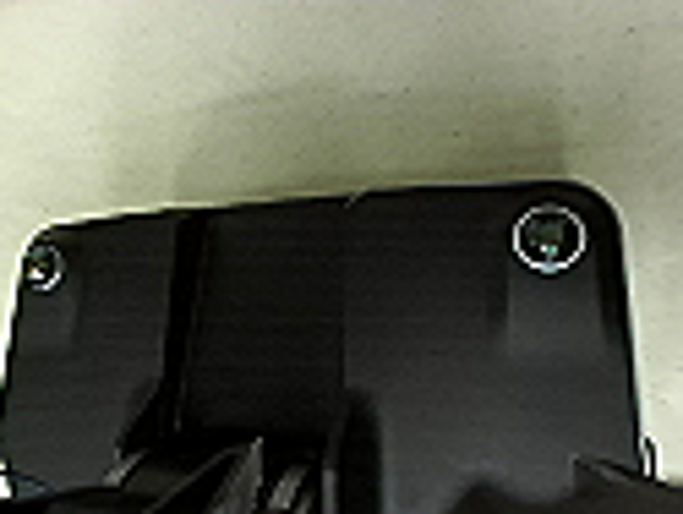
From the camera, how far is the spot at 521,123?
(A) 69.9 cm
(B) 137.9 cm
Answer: A
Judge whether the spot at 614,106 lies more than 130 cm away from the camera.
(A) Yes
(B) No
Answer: B
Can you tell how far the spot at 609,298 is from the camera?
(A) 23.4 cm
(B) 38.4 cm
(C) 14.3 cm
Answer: B
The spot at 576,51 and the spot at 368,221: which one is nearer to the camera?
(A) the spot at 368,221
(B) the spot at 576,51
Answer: A
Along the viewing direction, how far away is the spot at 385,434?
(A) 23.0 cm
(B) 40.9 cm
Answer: B
